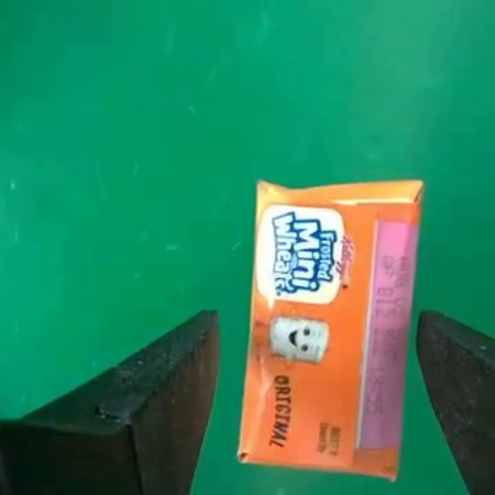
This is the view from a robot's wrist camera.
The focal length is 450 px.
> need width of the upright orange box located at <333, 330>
3.8 cm
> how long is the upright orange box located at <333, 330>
7.0 cm
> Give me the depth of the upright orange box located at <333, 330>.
10.8 cm
